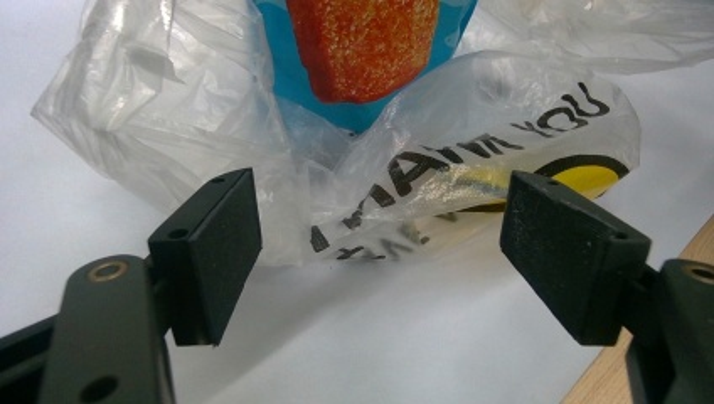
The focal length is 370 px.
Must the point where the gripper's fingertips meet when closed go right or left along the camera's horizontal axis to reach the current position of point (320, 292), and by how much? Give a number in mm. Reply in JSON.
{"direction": "left", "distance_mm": 26}

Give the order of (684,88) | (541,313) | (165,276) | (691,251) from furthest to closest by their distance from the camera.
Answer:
1. (684,88)
2. (691,251)
3. (541,313)
4. (165,276)

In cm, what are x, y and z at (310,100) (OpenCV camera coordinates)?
(-2.6, -5.8, 20.6)

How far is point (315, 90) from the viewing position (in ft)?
0.654

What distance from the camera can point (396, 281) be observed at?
0.173m

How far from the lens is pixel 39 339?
0.207ft

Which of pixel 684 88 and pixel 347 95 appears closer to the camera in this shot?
pixel 347 95

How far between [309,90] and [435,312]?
13.2cm

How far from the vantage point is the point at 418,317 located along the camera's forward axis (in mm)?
165

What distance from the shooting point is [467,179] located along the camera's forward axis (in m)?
0.165

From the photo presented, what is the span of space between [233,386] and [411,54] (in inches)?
7.06

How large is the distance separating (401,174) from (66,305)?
0.397 feet

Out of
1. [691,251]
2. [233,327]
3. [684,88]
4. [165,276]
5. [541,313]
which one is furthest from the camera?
[684,88]

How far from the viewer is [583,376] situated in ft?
0.535

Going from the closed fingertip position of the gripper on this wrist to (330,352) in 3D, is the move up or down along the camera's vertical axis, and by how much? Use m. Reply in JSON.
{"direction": "down", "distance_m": 0.060}

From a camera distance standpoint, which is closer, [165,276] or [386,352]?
[165,276]

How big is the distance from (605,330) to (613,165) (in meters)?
0.131

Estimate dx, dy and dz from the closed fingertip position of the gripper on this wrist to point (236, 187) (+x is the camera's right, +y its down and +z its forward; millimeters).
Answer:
(-41, -6, -18)

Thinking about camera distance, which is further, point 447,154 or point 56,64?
point 56,64

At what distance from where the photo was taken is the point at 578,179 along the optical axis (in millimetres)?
178

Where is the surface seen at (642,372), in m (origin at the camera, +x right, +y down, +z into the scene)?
(0.053, 0.032, 0.067)

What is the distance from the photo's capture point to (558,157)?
0.567ft

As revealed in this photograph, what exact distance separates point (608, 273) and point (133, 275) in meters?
0.095

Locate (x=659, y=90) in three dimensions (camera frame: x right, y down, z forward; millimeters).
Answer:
(269, -100, 323)

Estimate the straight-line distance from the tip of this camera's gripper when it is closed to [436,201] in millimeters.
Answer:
58

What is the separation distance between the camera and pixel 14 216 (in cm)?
16.5

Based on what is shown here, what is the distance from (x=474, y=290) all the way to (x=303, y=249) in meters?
0.084
